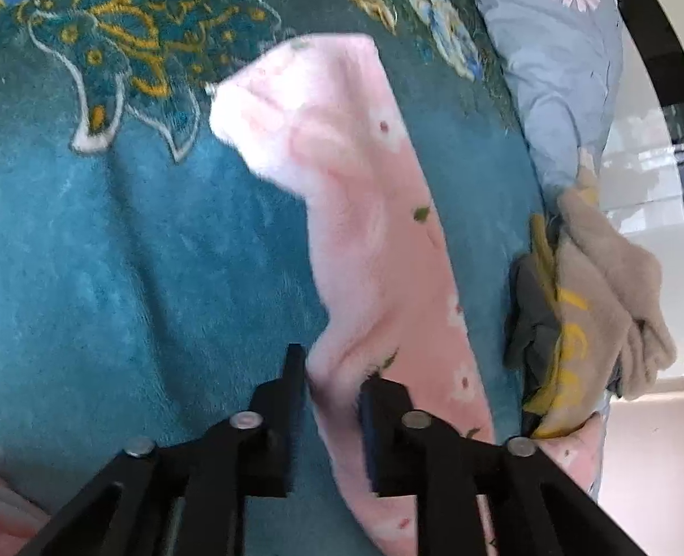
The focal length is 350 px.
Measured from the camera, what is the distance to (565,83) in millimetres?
499

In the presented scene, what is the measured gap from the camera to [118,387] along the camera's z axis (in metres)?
0.100

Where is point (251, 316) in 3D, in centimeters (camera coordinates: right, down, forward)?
(-3.8, 1.7, 14.4)

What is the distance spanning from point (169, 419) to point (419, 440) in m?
0.091

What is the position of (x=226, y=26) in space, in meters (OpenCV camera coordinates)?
(-0.061, -0.136, 0.145)

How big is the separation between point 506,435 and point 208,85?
42.3 centimetres

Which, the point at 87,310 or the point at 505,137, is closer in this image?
the point at 87,310

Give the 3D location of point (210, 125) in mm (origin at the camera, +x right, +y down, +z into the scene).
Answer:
(-59, -68, 138)

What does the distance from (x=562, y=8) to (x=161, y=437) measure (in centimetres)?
87.0

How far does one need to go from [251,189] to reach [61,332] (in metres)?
0.102

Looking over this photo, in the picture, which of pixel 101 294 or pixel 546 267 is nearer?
pixel 101 294

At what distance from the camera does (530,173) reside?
0.519m

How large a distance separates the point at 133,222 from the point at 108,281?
2.4 centimetres

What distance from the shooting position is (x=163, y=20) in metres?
0.118

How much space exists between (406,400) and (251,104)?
0.134 meters

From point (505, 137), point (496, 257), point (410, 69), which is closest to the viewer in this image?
point (410, 69)

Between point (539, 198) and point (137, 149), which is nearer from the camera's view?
point (137, 149)

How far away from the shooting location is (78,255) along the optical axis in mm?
95

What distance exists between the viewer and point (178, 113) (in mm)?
126

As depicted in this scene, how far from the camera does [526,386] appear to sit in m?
0.372

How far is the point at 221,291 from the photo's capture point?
13.5 cm

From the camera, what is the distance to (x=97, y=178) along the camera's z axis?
101mm

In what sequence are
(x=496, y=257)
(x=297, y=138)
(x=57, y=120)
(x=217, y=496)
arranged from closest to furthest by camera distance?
1. (x=217, y=496)
2. (x=57, y=120)
3. (x=297, y=138)
4. (x=496, y=257)
